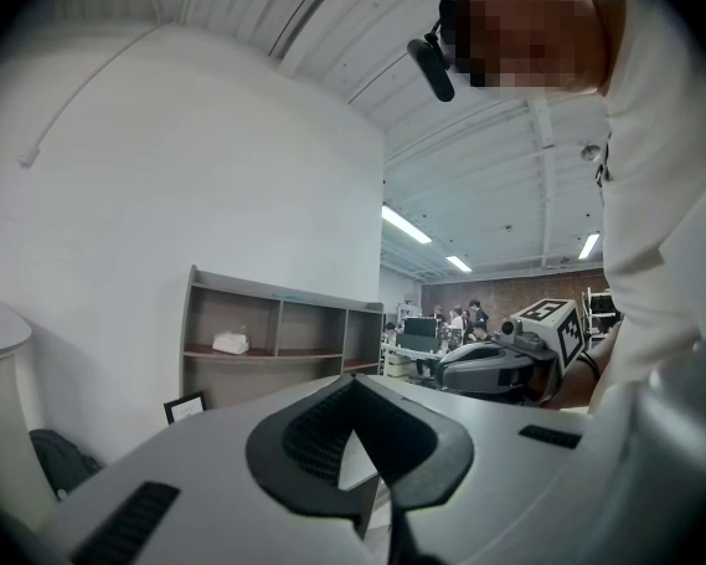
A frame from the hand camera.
The grey open shelf at <312, 313> and the surface at <380, 171>: how much farther off is the second one? [meters] Answer in a sentence.
Relative to the camera, the surface at <380, 171> is deeper than the grey open shelf at <312, 313> by 0.45 m.

how far between the surface at <366, 171> and the grey open shelf at <312, 313>
[meters] Answer in a sentence.
The surface at <366, 171> and the grey open shelf at <312, 313> are 1.03 m apart.

For this photo, is the surface at <366, 171> or the surface at <479, 227> closer to the camera? Answer in a sentence.
When the surface at <366, 171> and the surface at <479, 227> are compared by distance to the camera, the closer is the surface at <366, 171>.

How far apart are the surface at <395, 345> and the surface at <380, 171> in real space, point to point? [meters] Answer in a sentence.
Between the surface at <395, 345> and the surface at <380, 171>, the distance is 2.63 m.

